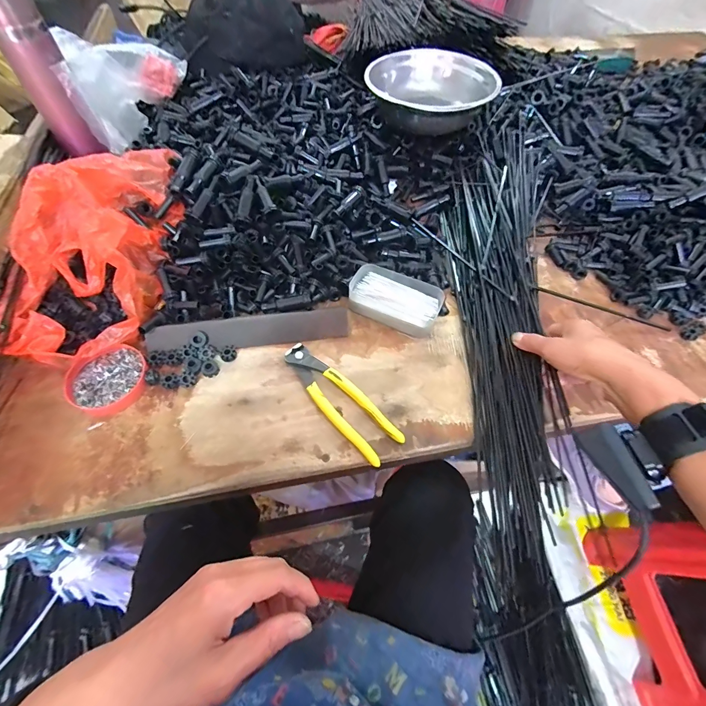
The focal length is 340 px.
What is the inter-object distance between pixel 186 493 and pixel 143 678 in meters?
0.157

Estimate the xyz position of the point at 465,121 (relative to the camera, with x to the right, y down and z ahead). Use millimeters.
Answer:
(197, -405, 598)

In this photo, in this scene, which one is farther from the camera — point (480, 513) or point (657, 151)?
point (480, 513)

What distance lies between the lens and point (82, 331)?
1.356ft

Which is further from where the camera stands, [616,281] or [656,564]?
[656,564]

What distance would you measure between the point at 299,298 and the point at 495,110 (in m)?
0.574

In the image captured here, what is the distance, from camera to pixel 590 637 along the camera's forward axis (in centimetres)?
85.0

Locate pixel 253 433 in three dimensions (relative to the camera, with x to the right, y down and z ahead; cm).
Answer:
(-10.9, 8.8, 37.3)

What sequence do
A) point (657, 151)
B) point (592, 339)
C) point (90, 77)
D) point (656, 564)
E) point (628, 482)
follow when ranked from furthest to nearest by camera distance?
point (656, 564) > point (657, 151) > point (90, 77) > point (592, 339) > point (628, 482)

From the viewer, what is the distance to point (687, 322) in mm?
467

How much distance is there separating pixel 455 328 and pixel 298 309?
8.21 inches

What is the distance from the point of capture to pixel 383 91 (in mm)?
609

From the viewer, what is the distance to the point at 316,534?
39.46 inches

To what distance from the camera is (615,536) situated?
0.966m

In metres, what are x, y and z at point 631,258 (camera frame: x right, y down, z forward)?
(0.413, -0.140, 0.507)

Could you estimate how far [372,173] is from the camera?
60.2 centimetres

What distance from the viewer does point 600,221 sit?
55.5 centimetres

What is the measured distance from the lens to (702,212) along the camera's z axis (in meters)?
0.521

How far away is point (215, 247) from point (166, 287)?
0.078 meters

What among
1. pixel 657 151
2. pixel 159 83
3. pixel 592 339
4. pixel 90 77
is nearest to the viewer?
pixel 592 339

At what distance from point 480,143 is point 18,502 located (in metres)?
0.797

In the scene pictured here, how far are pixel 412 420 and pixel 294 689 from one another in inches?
11.45

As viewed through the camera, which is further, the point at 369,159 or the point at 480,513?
the point at 480,513
